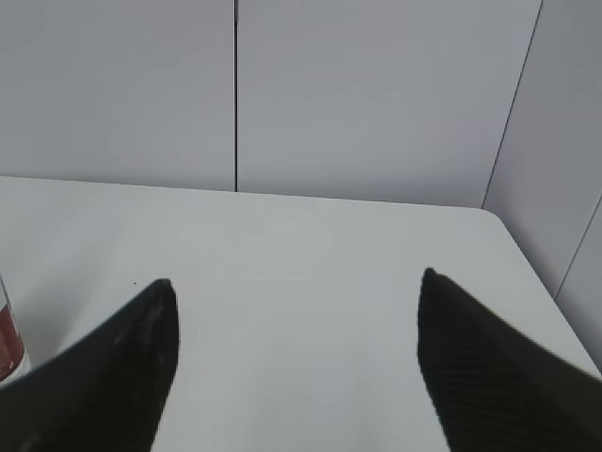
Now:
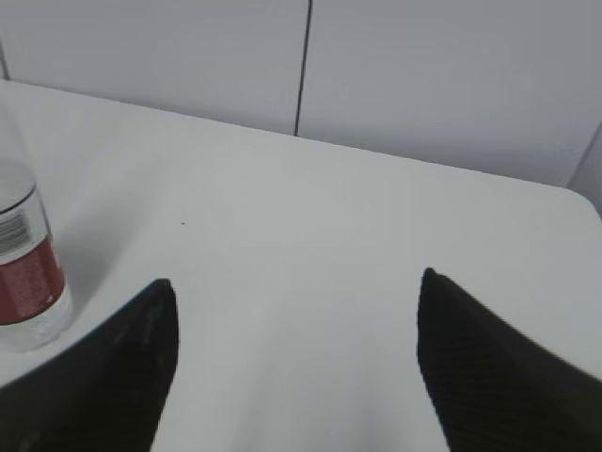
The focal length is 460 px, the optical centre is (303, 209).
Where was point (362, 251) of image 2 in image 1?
[304, 287]
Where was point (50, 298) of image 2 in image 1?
[11, 365]
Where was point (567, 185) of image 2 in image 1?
[481, 206]
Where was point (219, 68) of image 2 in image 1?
[159, 138]
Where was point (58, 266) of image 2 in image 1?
[17, 334]
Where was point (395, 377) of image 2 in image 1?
[341, 393]
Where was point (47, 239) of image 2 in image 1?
[6, 308]
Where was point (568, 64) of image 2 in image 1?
[461, 104]
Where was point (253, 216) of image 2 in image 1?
[202, 268]
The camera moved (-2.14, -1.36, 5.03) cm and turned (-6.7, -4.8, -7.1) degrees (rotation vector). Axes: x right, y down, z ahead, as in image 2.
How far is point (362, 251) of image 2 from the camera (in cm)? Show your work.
Same point in image 1: (304, 287)
Lens distortion: small
With the camera's turn undone = (304, 287) rotated by (6.7, 4.8, 7.1) degrees = (336, 235)
Disparity in x = 336 − 362 = -26 px
Pixels from centre = 336 − 303 = 33 px
Depth = (focal length × move right − pixels from centre × move ahead) / disparity = (460 × (-2.14) − 33 × 5.03) / (-26) = (-984.4 − 165.99) / (-26) = -1150.39 / (-26) = 44.2 cm
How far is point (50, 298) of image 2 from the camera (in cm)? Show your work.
Same point in image 1: (11, 365)
Lens distortion: small
With the camera's turn undone = (11, 365) rotated by (6.7, 4.8, 7.1) degrees = (57, 269)
Disparity in y = 269 − 298 = -29 px
Pixels from centre = 269 − 209 = 60 px
Depth = (focal length × move down − pixels from centre × move ahead) / disparity = (460 × (-1.36) − 60 × 5.03) / (-29) = (-625.6 − 301.8) / (-29) = -927.4 / (-29) = 32.0 cm
